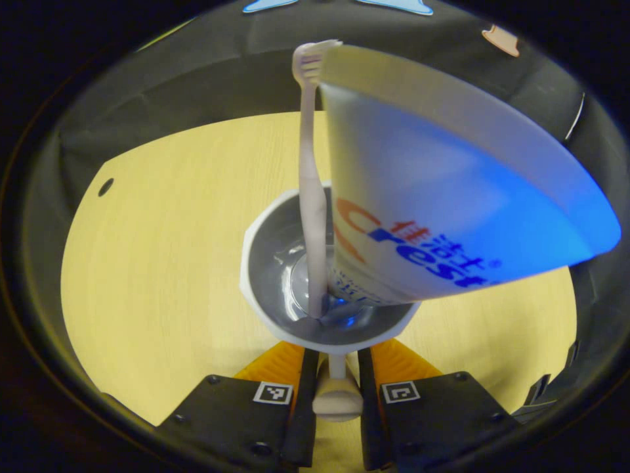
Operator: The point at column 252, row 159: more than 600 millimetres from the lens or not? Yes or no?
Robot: No
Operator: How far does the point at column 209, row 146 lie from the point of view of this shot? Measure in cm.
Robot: Approximately 33.5 centimetres.
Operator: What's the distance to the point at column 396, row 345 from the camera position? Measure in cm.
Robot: It's about 10.0 centimetres away.
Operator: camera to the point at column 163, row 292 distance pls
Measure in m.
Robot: Approximately 0.203 metres.
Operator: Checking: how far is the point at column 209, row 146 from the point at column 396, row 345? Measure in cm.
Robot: Close to 43.9 centimetres.
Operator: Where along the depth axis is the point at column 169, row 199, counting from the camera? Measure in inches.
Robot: About 10.7 inches from the camera.
